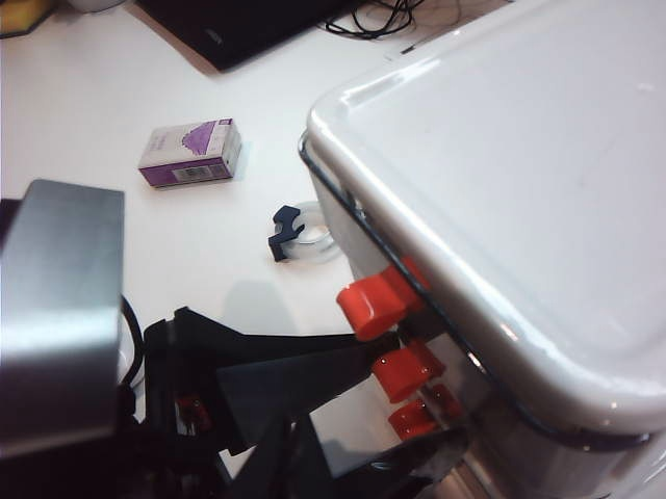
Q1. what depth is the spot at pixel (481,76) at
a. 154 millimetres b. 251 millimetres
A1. a

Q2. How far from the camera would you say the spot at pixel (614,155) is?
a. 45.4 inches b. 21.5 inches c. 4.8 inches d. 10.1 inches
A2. c

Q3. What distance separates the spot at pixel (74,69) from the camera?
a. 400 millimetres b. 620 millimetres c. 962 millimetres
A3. b

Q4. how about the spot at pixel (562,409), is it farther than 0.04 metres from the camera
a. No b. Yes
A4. b

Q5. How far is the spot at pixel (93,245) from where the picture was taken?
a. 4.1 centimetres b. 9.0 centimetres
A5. b

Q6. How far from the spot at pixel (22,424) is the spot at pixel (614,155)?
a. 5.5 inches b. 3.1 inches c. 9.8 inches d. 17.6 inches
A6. a

